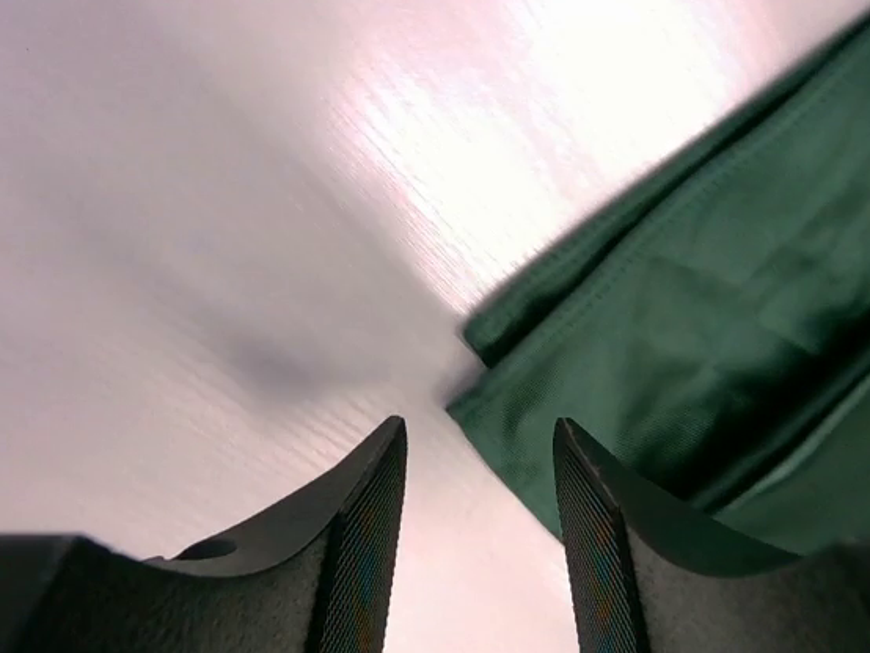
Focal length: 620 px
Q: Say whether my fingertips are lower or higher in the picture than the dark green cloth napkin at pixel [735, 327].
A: Lower.
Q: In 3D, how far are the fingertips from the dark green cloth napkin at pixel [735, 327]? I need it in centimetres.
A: 9.2 centimetres.
